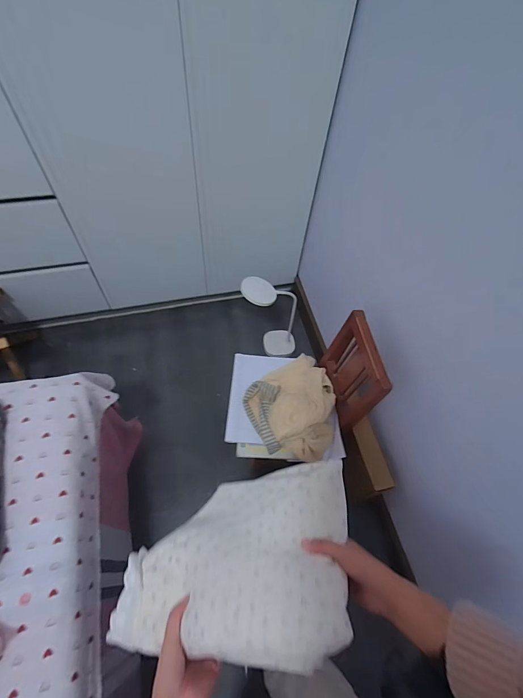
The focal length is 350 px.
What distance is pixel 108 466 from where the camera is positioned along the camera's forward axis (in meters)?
1.107

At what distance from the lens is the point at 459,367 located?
0.713m

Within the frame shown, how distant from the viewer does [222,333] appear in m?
1.573

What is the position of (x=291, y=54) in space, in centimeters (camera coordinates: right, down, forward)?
(10.2, -101.2, 118.9)

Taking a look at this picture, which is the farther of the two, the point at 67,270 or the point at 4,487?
the point at 67,270

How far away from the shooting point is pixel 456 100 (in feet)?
2.135

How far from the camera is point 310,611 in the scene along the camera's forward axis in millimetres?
394

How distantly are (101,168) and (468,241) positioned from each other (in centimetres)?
108.9

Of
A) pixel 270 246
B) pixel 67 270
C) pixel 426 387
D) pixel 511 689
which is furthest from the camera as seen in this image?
pixel 270 246

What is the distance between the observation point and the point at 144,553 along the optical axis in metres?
0.515

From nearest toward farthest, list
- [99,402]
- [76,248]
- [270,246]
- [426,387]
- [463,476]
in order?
[463,476] → [426,387] → [99,402] → [76,248] → [270,246]

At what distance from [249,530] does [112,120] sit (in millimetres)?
1184

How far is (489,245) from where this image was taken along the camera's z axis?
636 mm

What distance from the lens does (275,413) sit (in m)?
0.982

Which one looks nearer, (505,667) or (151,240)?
(505,667)

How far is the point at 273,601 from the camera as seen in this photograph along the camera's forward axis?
0.406 meters

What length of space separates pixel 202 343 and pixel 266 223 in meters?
0.632

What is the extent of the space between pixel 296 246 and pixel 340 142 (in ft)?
2.114

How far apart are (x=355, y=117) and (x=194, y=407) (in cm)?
115.7

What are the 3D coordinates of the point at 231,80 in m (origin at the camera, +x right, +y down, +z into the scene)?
(-0.108, -0.960, 1.237)

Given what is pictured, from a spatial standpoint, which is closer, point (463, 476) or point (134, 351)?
point (463, 476)

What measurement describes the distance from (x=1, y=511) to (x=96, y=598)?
0.900ft

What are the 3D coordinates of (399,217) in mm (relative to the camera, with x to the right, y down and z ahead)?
(335, -320, 843)
